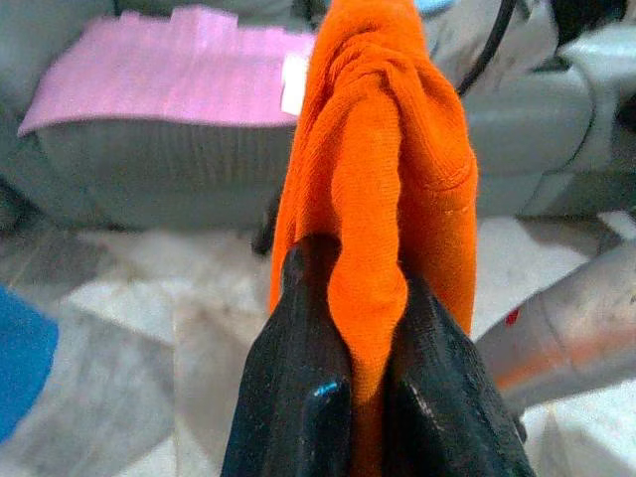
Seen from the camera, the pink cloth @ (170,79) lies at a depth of 771mm.
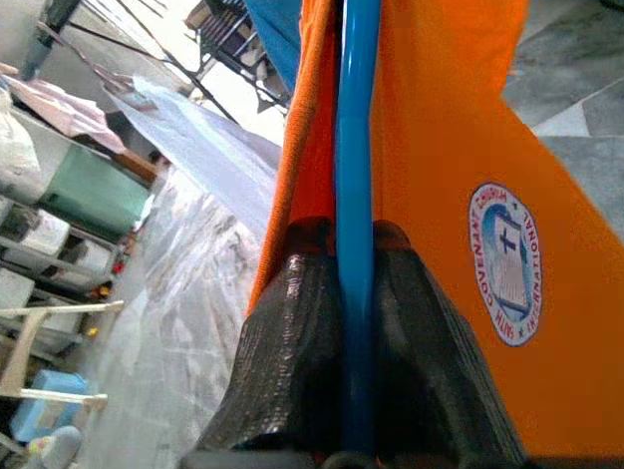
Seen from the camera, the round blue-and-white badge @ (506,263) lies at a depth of 168mm.
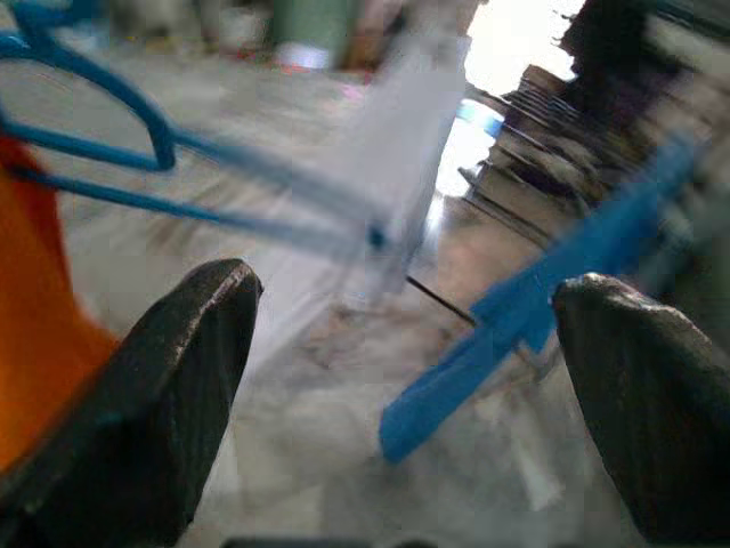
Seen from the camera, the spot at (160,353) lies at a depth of 64mm.
